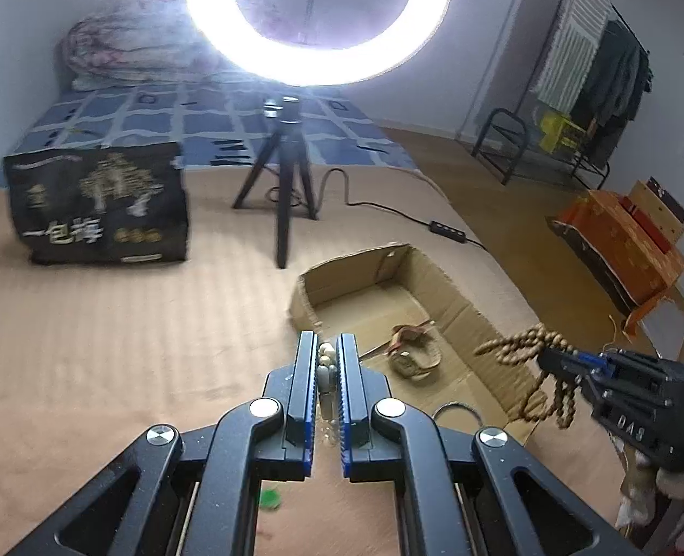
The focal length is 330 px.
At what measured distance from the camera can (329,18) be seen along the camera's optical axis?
0.259 m

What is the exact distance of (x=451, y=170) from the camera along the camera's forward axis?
1.661 metres

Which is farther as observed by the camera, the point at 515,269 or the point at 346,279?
the point at 515,269

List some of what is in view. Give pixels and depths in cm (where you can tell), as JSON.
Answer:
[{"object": "pearl necklace", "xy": [326, 366]}, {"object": "box", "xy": [464, 306], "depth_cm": 37.1}, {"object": "brown bracelet", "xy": [413, 349]}]

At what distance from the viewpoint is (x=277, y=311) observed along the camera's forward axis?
0.369m

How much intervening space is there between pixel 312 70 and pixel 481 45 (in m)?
1.979

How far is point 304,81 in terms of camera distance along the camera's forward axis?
306mm

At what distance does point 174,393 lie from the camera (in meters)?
0.270

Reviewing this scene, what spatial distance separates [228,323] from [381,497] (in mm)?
235

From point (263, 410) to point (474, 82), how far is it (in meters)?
2.318

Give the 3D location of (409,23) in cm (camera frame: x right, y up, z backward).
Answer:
(7.4, 25.7, -26.3)

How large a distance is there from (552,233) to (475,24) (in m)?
1.300

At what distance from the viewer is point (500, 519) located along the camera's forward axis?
4.4 cm

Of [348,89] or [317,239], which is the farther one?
[348,89]

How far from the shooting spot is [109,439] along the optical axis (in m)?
0.217

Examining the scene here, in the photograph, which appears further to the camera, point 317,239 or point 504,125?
point 504,125

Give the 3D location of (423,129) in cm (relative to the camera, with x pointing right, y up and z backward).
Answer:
(53.8, 94.5, -196.0)

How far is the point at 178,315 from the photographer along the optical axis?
327 millimetres
